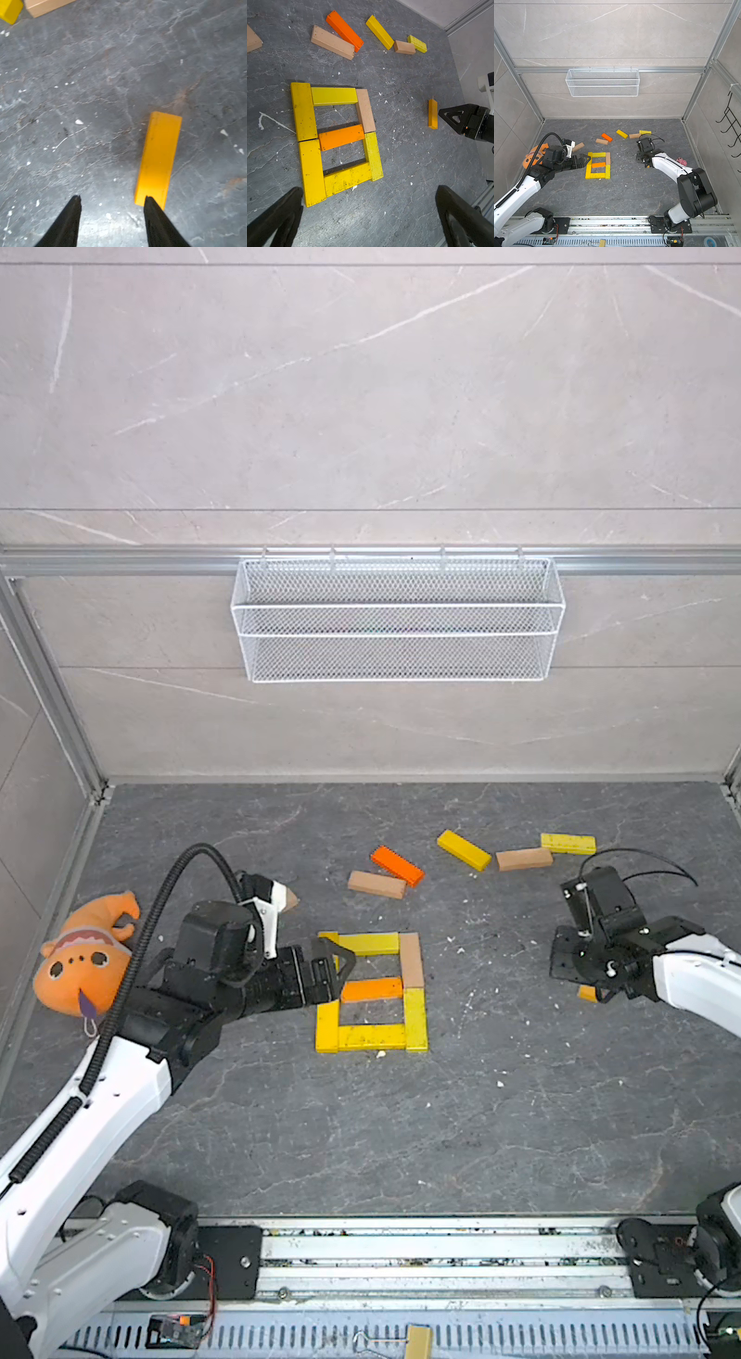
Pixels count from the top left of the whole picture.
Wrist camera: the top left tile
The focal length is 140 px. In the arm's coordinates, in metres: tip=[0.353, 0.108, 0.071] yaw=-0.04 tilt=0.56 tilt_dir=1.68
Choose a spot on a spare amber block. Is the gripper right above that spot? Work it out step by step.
Spare amber block: pixel (158, 158)
Spot straight below the gripper: (120, 176)
Offset right in the image ≈ 0.039 m
Offset up in the image ≈ 0.022 m
Image right, in the arm's axes = (cos(yaw), sin(yaw)) = (cos(-0.04), sin(-0.04)) = (0.999, -0.040)
Image up, in the arm's axes = (-sin(yaw), cos(yaw)) = (0.040, 0.999)
Move = offset right · image right + offset up · image up = 0.039 · (0.999, -0.040) + 0.022 · (0.040, 0.999) = (0.040, 0.020) m
Target = tip + move = (0.353, 0.108) + (0.040, 0.020) = (0.393, 0.128) m
Distance to move = √(0.040² + 0.020²) = 0.045 m
Lined up (within 0.02 m)? 0.045 ≥ 0.02, so no
